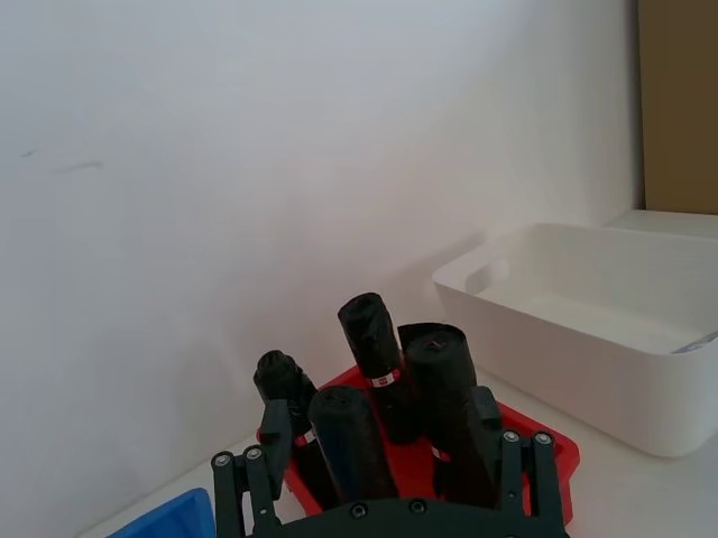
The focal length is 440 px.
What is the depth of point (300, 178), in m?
0.516
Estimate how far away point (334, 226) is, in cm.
54.8
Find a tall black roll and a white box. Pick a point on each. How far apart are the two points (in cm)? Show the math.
Tall black roll: at (365, 318), depth ≈ 39.1 cm
White box: at (595, 318), depth ≈ 55.5 cm
Offset in the image plane ≈ 29.3 cm
Depth offset = 55.5 - 39.1 = 16.4 cm
Straight-line distance = sqrt(offset in the image plane^2 + depth offset^2) = sqrt(29.3^2 + 16.4^2) = 33.6 cm
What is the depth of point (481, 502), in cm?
34.4
